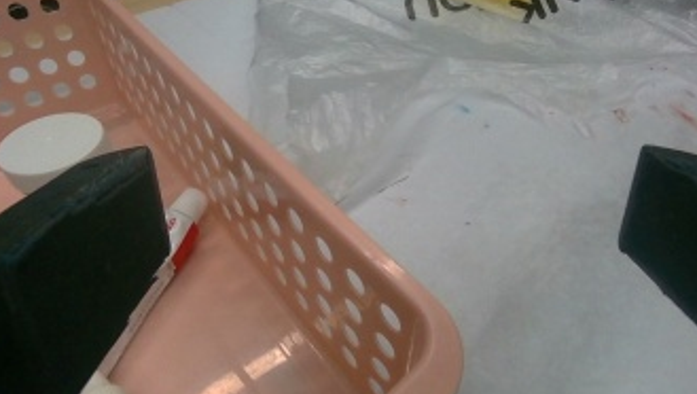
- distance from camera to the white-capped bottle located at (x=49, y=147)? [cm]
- 19.5 centimetres
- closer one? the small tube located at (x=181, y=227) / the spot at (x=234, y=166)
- the spot at (x=234, y=166)
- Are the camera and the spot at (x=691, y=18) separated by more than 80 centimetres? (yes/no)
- no
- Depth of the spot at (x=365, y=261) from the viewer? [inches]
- 4.9 inches
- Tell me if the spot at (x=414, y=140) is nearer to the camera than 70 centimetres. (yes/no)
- yes
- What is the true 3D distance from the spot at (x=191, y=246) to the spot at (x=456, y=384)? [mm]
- 159 millimetres
